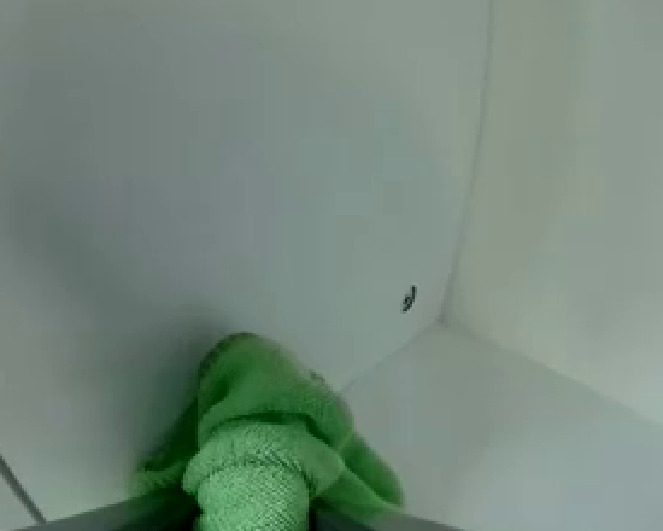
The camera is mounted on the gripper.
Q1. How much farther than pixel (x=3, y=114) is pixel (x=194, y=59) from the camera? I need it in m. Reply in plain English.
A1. That's about 0.032m.

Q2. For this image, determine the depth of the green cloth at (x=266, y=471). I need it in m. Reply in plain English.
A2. It's 0.080m away.

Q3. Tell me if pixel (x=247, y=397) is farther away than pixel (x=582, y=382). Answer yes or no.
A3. no

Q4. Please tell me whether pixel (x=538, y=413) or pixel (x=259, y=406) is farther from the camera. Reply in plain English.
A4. Pixel (x=538, y=413) is the more distant one.

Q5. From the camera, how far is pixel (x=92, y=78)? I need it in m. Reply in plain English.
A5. About 0.077m.

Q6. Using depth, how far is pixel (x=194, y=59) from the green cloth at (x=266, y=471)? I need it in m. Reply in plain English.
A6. Looks like 0.114m.

